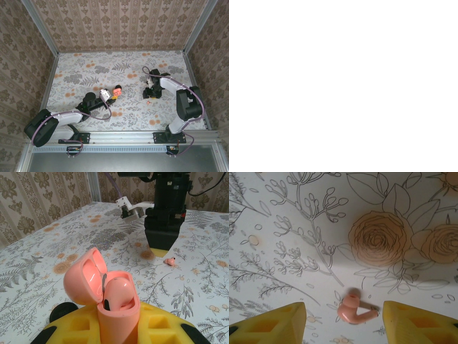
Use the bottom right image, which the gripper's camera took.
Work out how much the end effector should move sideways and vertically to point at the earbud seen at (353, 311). 0.3 inches to the right, then 0.7 inches down
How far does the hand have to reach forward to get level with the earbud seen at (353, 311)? 0.6 inches
